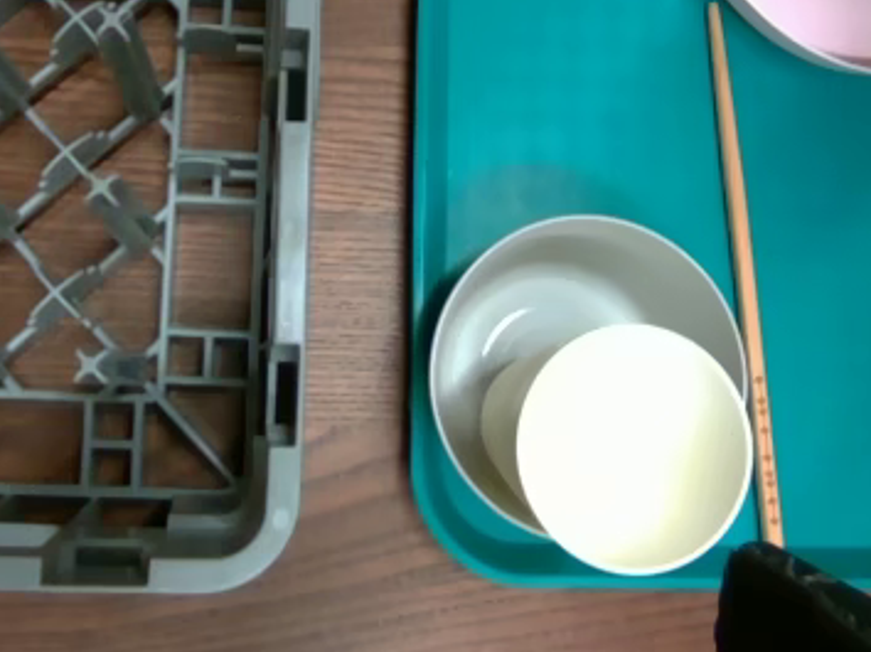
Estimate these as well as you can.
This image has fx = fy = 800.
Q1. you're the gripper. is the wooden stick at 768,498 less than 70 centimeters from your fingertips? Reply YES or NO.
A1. YES

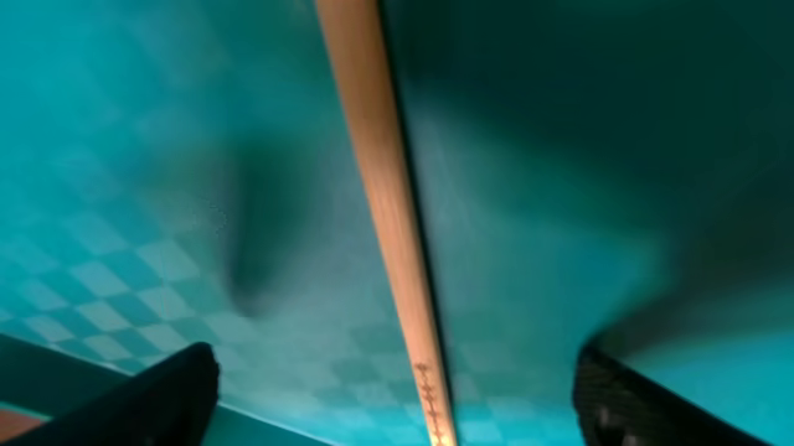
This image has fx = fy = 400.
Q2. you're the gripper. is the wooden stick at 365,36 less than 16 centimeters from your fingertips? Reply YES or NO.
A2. YES

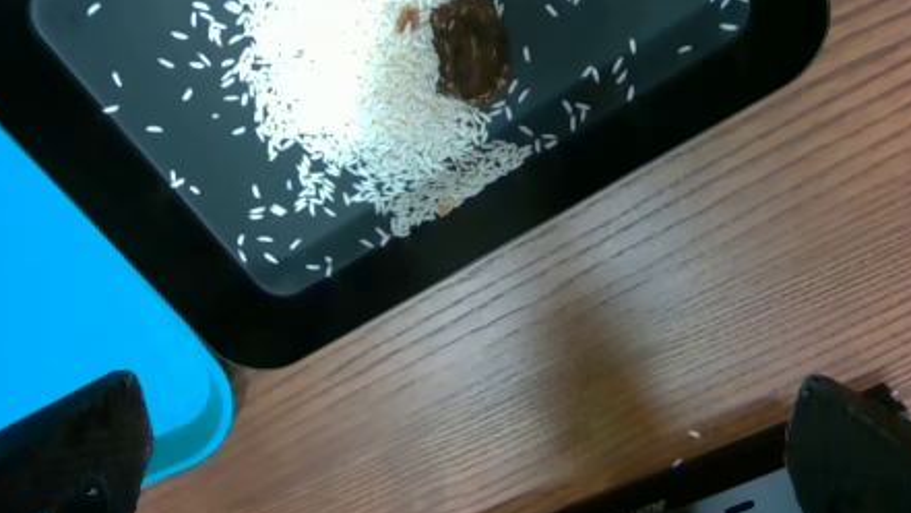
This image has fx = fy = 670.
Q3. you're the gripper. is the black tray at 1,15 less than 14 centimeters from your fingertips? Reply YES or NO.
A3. NO

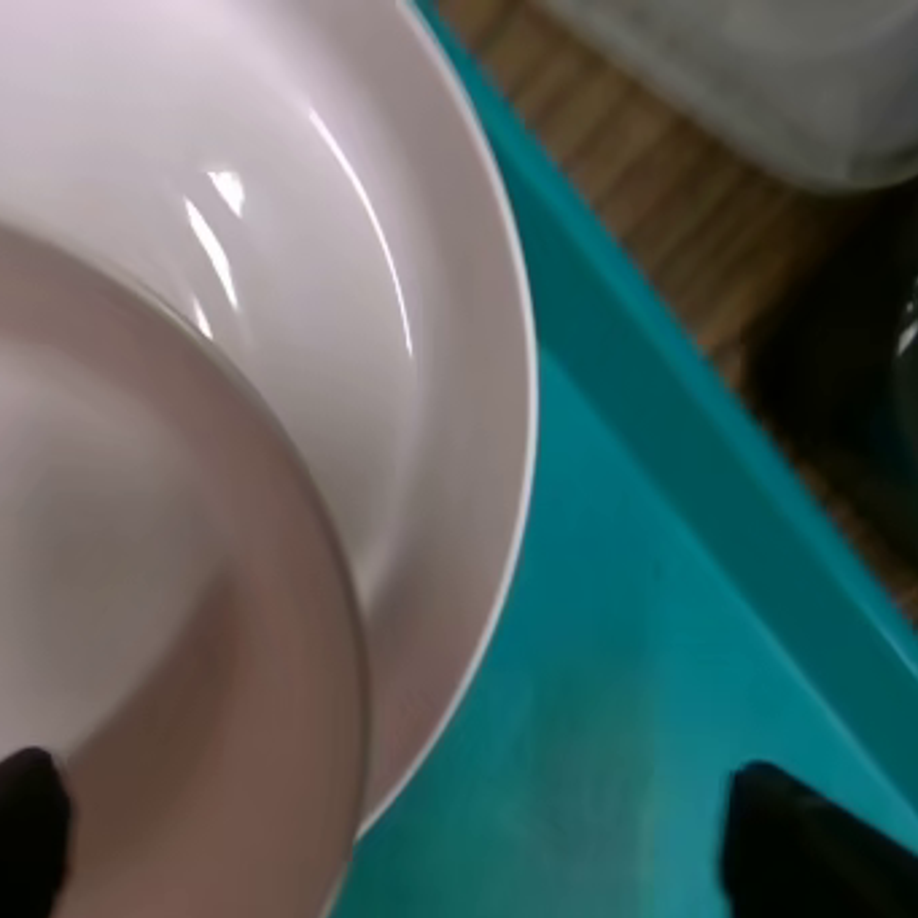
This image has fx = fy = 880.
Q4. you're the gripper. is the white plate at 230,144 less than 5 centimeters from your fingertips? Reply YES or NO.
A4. NO

